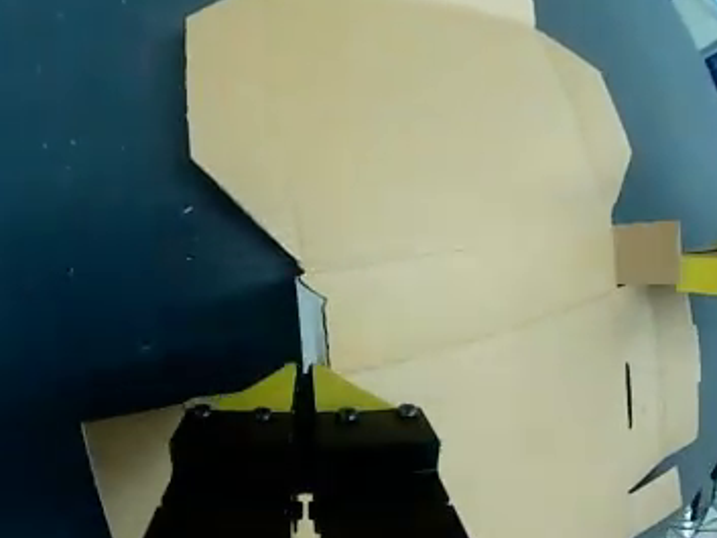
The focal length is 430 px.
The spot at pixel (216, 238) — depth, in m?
Roughly 0.147 m.
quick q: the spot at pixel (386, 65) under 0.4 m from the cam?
Yep
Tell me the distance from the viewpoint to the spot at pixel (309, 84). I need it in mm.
It's roughly 166 mm from the lens.
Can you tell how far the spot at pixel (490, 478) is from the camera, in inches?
Estimated at 7.0 in.
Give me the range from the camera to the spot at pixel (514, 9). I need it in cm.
23.4 cm from the camera.
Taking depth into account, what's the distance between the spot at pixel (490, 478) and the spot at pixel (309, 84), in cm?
It's about 19.5 cm.
